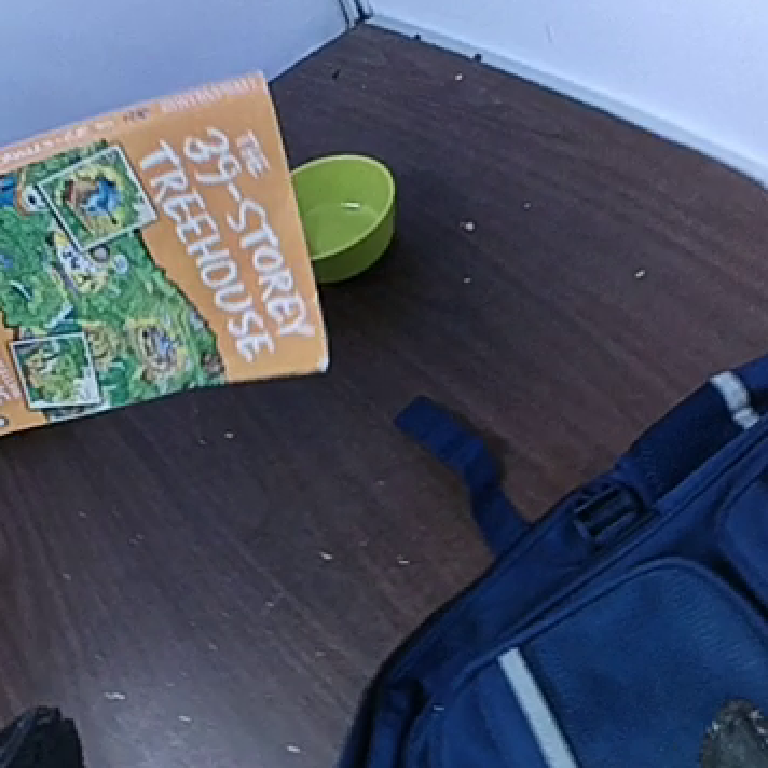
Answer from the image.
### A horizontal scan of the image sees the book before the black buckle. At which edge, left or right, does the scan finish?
right

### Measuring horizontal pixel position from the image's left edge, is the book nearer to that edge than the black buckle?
yes

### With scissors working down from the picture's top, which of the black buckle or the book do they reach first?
the book

